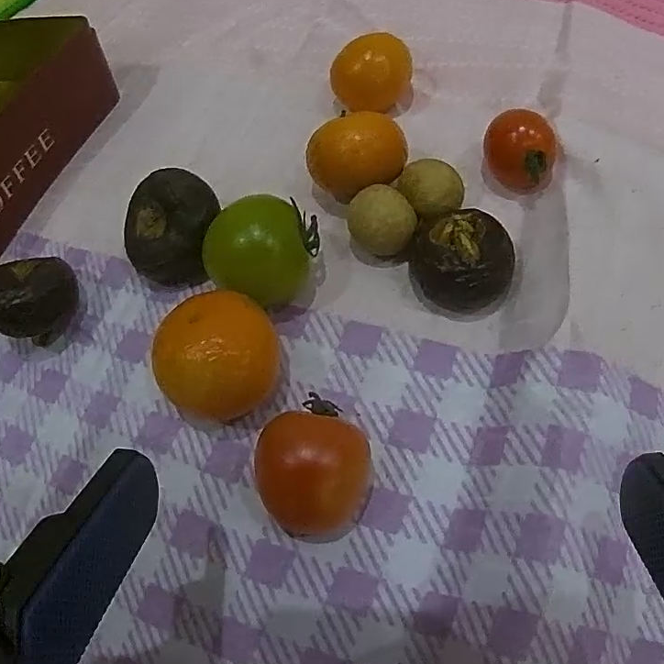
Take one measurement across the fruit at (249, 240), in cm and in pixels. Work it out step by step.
True span ~ 3.7 cm
Edges: (211, 223), (311, 269)
Span in the image = sqrt((311 - 211)**2 + (269 - 223)**2) = 110 px
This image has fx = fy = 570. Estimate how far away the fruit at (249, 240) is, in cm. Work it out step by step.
Distance from the camera = focal length * true span / span in the image = 570 * 3.7 / 110 = 19.2 cm
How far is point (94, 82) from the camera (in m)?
0.249
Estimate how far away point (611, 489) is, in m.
0.151
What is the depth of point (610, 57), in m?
0.272
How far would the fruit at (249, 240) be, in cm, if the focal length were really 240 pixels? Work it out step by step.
Distance from the camera = focal length * true span / span in the image = 240 * 3.7 / 110 = 8.1 cm
